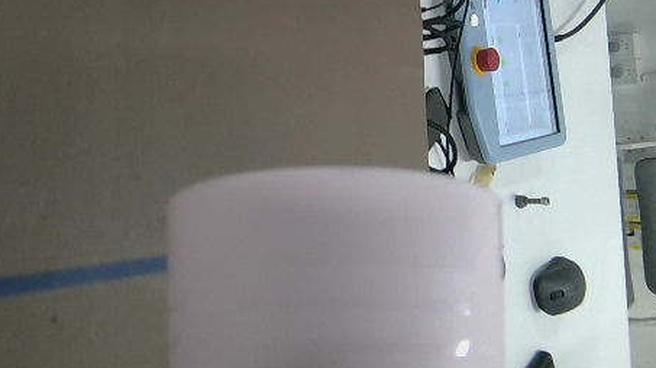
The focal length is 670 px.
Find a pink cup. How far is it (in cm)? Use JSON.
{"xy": [338, 318], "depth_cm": 10.9}
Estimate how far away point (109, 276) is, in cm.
38.8
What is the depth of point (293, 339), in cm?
11.0
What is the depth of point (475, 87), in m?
0.808
